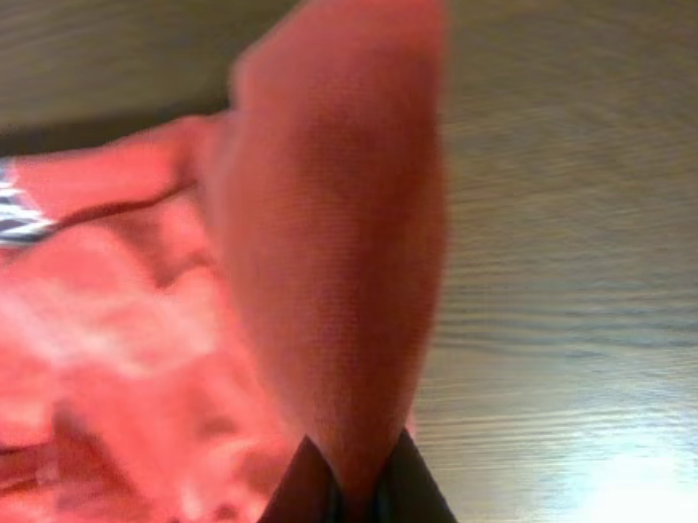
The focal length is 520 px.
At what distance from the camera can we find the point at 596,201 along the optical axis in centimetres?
19.3

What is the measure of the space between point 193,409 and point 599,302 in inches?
7.10

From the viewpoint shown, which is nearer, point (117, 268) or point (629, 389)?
point (629, 389)

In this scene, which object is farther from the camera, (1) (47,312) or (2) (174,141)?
(1) (47,312)

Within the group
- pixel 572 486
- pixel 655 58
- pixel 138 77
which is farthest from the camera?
pixel 138 77

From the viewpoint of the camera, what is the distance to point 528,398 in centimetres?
20.7

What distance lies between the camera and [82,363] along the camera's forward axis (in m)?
0.251

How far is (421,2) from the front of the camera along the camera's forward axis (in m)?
0.197

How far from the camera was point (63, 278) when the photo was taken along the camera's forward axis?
9.44 inches

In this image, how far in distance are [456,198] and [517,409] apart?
89 mm

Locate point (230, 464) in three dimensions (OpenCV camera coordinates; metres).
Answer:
(-0.054, 0.092, 0.238)

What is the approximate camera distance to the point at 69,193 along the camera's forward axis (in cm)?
23.7

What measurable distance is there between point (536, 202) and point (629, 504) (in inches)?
4.92

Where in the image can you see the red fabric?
[336,243]

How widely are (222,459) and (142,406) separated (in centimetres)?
4.6

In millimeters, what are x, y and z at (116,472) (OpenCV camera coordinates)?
(-113, 103, 254)

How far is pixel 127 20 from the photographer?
227 mm

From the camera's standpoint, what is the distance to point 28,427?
0.263m
